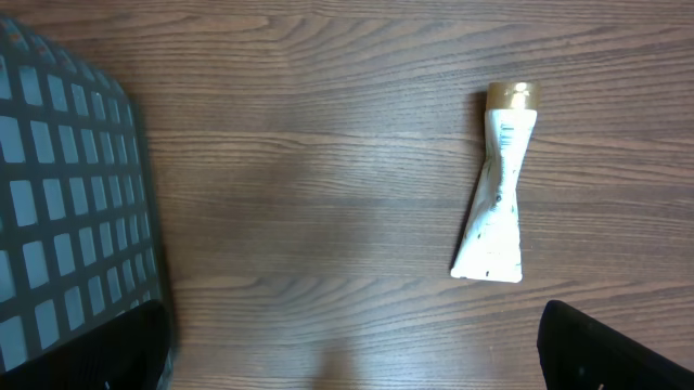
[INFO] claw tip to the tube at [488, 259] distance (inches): 12.5
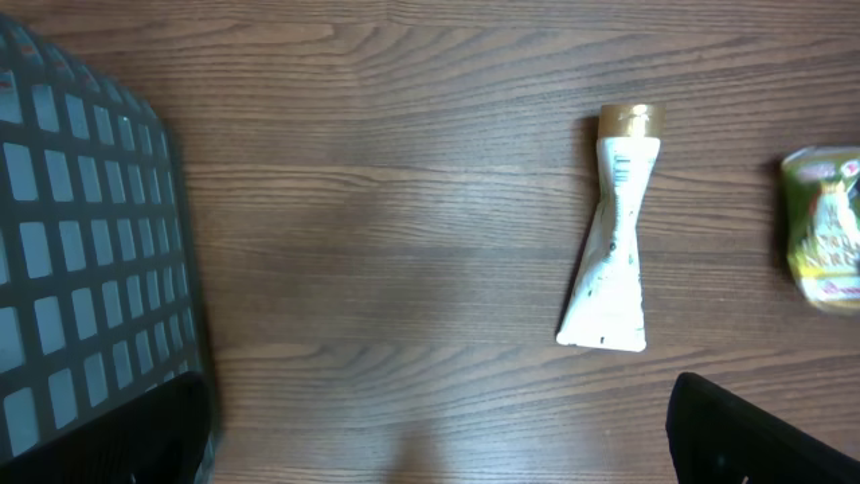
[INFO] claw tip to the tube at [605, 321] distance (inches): 12.6
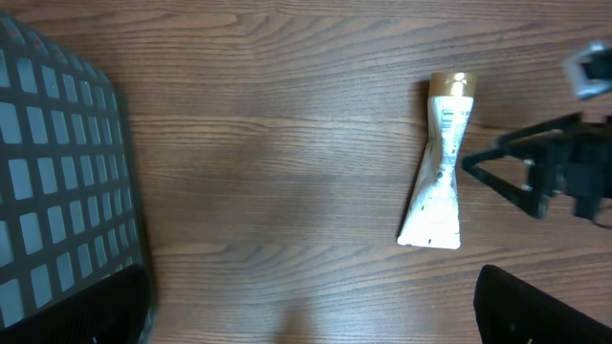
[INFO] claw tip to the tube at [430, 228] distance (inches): 12.5
